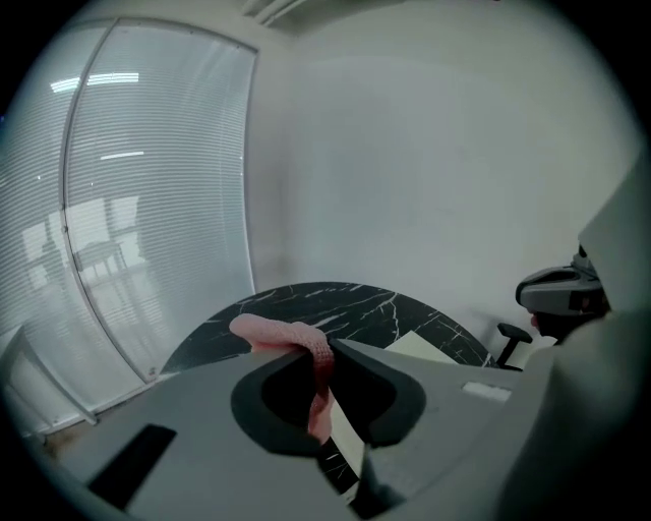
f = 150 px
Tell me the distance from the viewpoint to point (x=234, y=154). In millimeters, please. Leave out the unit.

797

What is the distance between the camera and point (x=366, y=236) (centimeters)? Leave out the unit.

83.2

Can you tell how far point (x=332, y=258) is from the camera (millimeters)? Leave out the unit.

1001

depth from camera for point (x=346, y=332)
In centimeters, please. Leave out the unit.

37.6

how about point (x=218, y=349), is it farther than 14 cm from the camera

yes

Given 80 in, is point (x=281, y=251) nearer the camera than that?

yes

